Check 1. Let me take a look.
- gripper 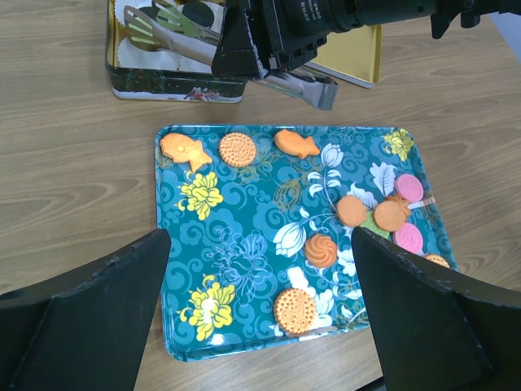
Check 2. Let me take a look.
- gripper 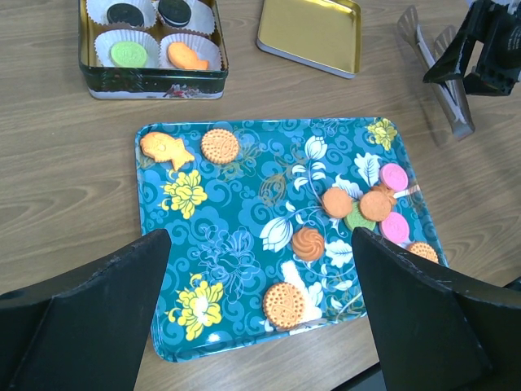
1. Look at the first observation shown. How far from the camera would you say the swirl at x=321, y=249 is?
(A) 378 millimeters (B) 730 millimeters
A
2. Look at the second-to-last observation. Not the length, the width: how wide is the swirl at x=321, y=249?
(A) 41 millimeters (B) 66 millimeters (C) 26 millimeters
A
